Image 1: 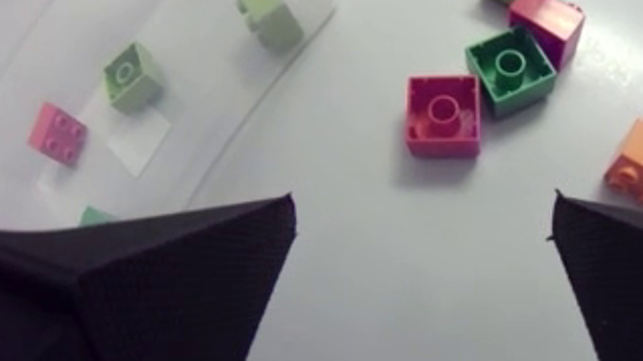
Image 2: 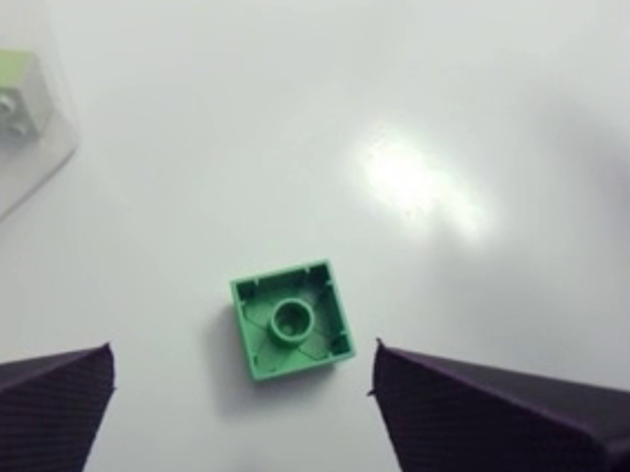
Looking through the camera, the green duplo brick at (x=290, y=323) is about 158 mm away.
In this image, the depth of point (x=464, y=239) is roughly 191 mm.
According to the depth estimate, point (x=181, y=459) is 150 mm from the camera.
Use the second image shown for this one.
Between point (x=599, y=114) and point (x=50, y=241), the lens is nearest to point (x=50, y=241).
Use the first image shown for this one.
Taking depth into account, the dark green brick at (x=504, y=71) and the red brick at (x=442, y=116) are 38 mm apart.
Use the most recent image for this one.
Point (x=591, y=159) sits 215 mm from the camera.
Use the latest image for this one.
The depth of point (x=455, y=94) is 216 mm.
